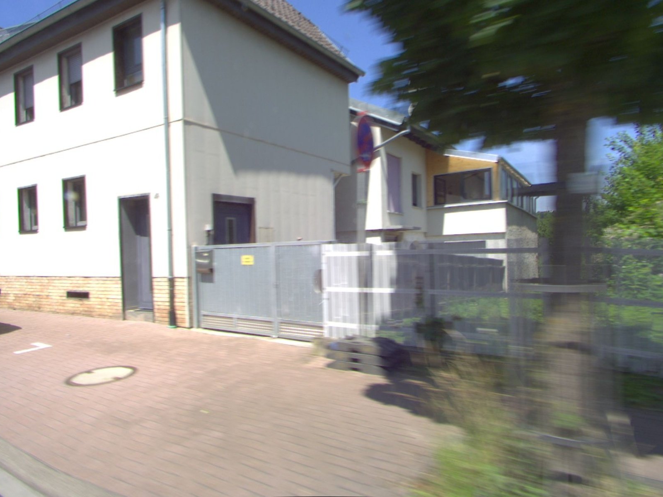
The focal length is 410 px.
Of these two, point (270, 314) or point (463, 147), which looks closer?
point (463, 147)

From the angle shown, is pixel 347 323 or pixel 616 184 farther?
pixel 347 323

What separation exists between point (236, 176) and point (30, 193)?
6379 mm

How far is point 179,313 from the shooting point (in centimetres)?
772

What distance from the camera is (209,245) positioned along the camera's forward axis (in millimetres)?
8021

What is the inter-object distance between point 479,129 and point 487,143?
19 cm

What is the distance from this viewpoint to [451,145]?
267cm

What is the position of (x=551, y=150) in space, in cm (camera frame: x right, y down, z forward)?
(109, -46, 205)

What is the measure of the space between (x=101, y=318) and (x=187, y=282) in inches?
106

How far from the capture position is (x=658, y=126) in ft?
8.66

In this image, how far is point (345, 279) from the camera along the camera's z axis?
5.81 m

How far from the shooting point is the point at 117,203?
28.1ft

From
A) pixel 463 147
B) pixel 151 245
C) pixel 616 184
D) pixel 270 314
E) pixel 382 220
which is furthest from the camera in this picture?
pixel 382 220

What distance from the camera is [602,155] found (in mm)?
1966

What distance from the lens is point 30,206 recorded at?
10658mm

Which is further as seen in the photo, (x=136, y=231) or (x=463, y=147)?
(x=136, y=231)

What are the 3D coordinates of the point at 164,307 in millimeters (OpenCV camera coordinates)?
(-3300, 1125, 7942)

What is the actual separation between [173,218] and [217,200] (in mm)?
942

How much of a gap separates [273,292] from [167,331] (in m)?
2.29

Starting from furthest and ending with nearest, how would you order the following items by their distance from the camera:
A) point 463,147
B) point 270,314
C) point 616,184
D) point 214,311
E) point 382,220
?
1. point 382,220
2. point 214,311
3. point 270,314
4. point 463,147
5. point 616,184

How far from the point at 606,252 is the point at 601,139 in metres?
0.51

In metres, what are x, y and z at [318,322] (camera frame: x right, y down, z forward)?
(-0.21, 1.09, 6.18)

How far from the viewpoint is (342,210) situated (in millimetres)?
13671
